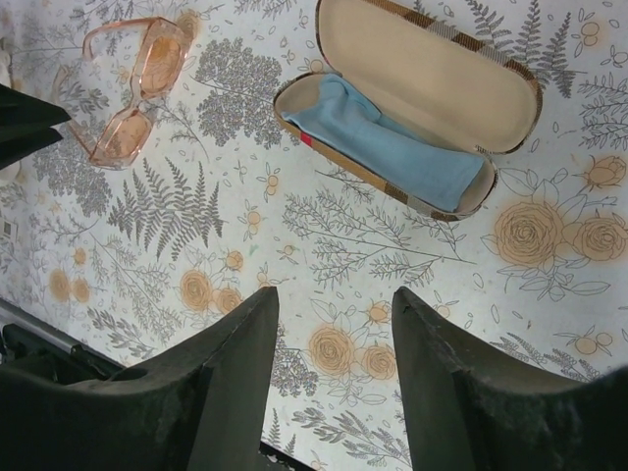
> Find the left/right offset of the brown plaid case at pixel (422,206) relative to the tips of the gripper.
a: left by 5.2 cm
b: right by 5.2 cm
b: right by 5.2 cm
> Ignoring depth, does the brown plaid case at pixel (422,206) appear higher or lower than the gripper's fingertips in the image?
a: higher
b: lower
a: higher
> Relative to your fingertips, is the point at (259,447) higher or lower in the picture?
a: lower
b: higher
a: lower
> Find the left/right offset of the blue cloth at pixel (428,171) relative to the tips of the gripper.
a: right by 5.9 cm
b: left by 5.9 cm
a: right by 5.9 cm
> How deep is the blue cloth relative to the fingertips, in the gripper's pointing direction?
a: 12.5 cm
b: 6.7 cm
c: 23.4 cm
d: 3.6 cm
a: 12.5 cm
